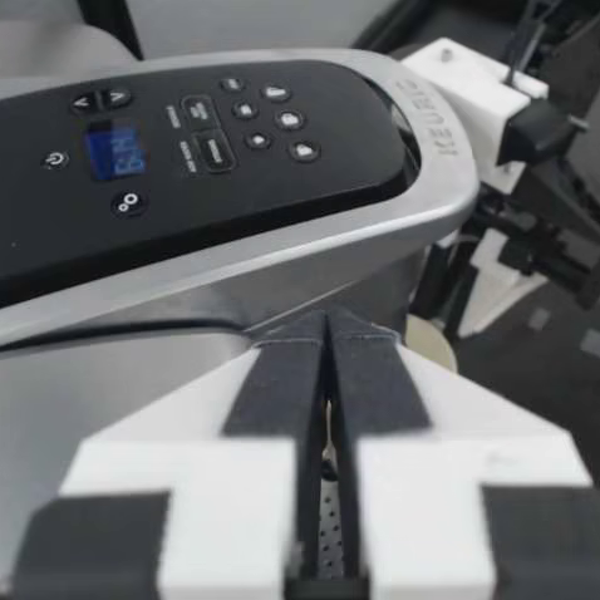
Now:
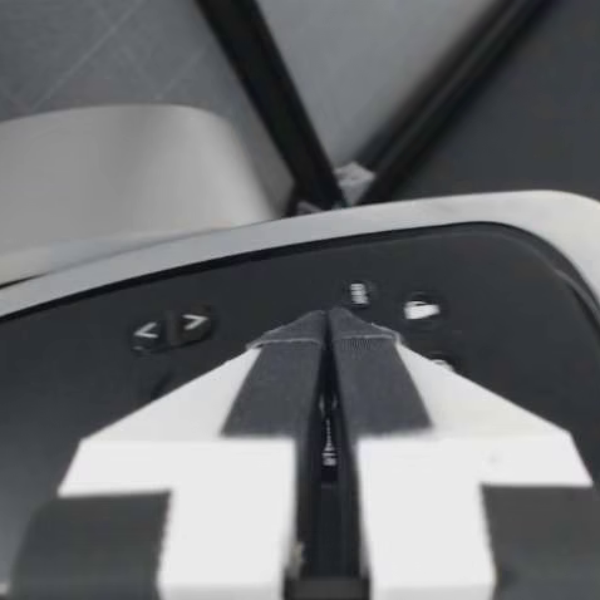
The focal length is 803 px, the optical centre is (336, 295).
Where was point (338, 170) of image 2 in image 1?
hidden
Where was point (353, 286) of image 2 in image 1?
[229, 81]
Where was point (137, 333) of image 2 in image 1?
[74, 103]
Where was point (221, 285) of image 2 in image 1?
[135, 81]
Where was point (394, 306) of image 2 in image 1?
[258, 91]
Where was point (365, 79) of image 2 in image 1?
hidden
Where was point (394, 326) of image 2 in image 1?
[259, 100]
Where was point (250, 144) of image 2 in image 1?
hidden
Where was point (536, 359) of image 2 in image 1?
[353, 118]
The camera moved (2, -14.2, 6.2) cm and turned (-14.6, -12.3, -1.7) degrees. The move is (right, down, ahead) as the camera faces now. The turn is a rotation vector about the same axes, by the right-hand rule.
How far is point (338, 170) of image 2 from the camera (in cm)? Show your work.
Match in image 1: hidden, so can't triangulate
Depth ≈ 50.8 cm
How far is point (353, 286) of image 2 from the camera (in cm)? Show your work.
Match in image 1: (229, 81)
Lens distortion: small
Corrected for the turn = (229, 81) rotated by (14.6, 12.3, 1.7) degrees = (411, -159)
Parallax in y = -159 - 286 = -445 px
Pixels from centre = -159 - 295 = -454 px
Depth = (focal length × move down - pixels from centre × move ahead) / parallax = (803 × (-14.2) - (-454) × 6.2) / (-445) = (-11402.6 - (-2814.8)) / (-445) = -8587.8 / (-445) = 19.3 cm
